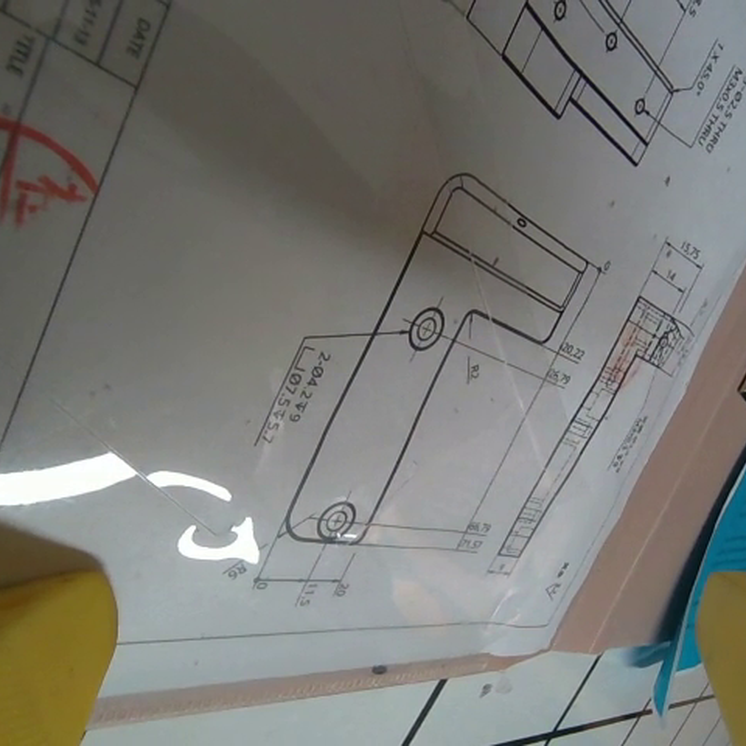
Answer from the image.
[request] Which side of the frame, left or right, is free of the folder seen at [707, 451]?
[reply] left
[request] If the camera had to dodge the folder seen at [707, 451], which way should it dodge, left or right?
[reply] left
